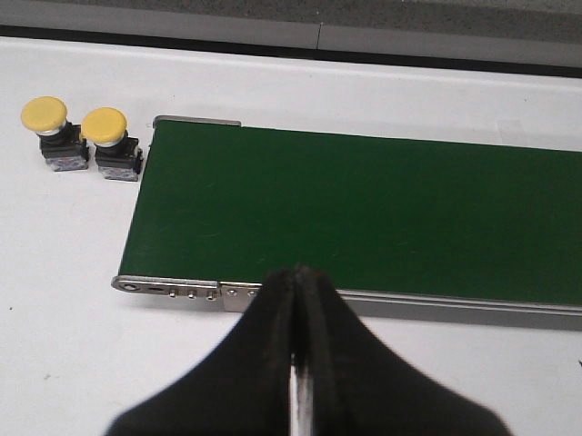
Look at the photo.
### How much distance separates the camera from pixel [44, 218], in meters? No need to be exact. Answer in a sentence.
From where the picture was taken, pixel [44, 218] is about 0.43 m away.

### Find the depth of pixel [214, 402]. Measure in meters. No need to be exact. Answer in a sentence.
Pixel [214, 402] has a depth from the camera of 0.06 m.

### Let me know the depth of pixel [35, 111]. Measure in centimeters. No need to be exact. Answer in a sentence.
The distance from the camera to pixel [35, 111] is 40 cm.

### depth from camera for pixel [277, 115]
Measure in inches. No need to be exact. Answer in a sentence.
Pixel [277, 115] sits 20 in from the camera.

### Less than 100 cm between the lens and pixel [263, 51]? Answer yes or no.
yes

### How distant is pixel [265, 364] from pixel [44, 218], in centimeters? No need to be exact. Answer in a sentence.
The direct distance between pixel [44, 218] and pixel [265, 364] works out to 42 cm.

